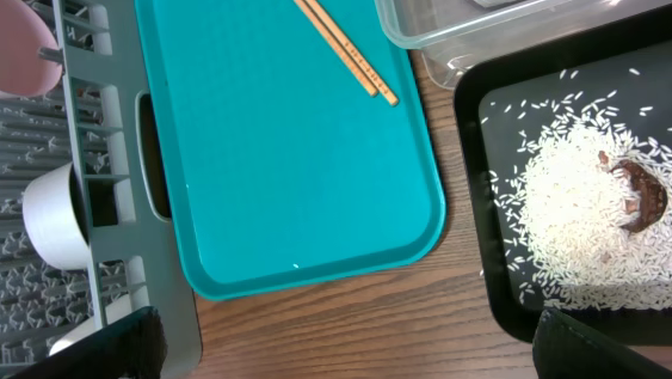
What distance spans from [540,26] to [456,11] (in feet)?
0.30

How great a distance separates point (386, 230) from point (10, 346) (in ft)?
1.85

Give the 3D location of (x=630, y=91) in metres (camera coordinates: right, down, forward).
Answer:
(0.192, -0.064, 0.243)

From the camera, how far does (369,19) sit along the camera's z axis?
337mm

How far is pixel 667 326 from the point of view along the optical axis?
0.760 ft

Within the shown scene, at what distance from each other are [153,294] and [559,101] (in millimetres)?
418

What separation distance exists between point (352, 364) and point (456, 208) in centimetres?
17.3

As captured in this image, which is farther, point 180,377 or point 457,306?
point 180,377

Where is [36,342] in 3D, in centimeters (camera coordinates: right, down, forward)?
(-39.5, 20.2, 52.0)

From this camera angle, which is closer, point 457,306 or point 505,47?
point 505,47

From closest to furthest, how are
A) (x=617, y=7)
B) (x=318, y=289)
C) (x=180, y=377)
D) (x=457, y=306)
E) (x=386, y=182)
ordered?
1. (x=617, y=7)
2. (x=457, y=306)
3. (x=386, y=182)
4. (x=318, y=289)
5. (x=180, y=377)

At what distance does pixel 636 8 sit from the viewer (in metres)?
0.22

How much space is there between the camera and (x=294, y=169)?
1.243 ft

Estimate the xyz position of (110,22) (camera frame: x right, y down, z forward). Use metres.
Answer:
(-0.254, -0.189, 0.440)

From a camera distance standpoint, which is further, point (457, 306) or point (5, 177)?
point (5, 177)

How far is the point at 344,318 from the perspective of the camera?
1.173 feet

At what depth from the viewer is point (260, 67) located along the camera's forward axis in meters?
0.40

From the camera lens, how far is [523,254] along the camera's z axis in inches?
10.92

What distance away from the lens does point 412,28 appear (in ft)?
1.01

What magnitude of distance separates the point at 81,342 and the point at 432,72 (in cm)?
28.9

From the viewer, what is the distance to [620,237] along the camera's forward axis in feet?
0.80

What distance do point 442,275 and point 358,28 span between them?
0.23 metres

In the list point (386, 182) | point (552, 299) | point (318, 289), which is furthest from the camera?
point (318, 289)
